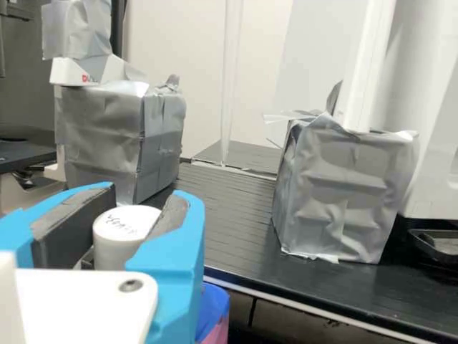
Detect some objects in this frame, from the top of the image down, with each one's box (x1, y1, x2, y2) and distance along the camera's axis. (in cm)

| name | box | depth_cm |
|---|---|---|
| silver tape covered box | [42, 0, 112, 59] | 28.6 |
| silver tape covered box | [55, 77, 186, 204] | 30.0 |
| silver tape covered box | [273, 114, 418, 264] | 25.9 |
| black plastic tray | [409, 229, 458, 264] | 27.4 |

